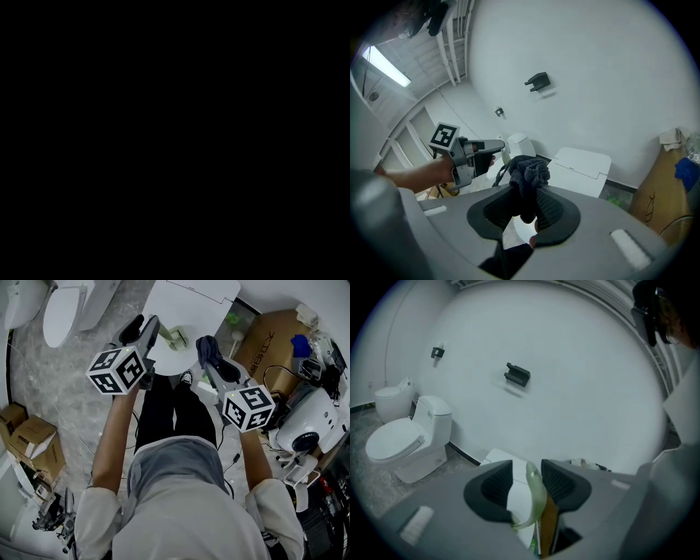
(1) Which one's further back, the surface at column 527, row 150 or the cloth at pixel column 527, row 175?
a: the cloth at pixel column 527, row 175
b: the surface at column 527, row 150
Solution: b: the surface at column 527, row 150
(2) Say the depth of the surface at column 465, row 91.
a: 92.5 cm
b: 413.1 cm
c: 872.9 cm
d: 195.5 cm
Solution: d: 195.5 cm
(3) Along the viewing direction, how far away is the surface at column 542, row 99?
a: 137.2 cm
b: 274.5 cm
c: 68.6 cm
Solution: c: 68.6 cm
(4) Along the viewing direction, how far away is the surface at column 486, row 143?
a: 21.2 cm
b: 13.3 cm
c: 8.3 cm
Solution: a: 21.2 cm
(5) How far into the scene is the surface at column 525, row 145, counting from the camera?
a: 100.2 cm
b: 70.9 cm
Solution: a: 100.2 cm
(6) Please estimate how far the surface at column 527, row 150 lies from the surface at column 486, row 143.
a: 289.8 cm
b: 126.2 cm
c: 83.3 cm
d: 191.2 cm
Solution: c: 83.3 cm
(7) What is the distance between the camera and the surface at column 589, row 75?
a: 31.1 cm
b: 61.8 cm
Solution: a: 31.1 cm
